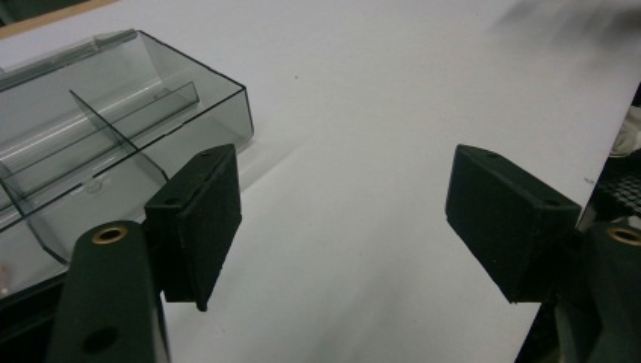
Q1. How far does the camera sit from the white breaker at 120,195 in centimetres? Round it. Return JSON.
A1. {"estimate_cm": null}

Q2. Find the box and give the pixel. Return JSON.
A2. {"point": [97, 142]}

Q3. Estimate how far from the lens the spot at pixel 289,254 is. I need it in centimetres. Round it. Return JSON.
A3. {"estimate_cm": 17}

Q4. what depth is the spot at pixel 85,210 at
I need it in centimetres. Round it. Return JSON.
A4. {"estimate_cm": 15}

